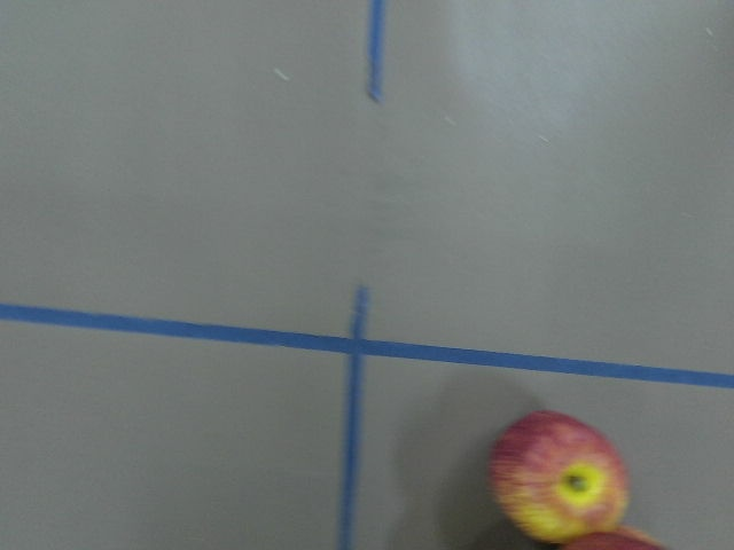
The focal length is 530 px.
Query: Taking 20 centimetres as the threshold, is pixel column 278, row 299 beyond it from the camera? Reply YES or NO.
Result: YES.
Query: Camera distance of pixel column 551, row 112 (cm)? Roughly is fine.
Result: Around 37 centimetres.
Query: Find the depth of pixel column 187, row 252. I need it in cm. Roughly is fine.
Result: It's about 34 centimetres away.
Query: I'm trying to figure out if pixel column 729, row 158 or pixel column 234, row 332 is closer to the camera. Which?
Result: That's pixel column 234, row 332.
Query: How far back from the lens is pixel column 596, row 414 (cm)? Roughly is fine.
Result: The depth is 36 centimetres.
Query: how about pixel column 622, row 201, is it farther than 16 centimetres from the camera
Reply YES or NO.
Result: YES.
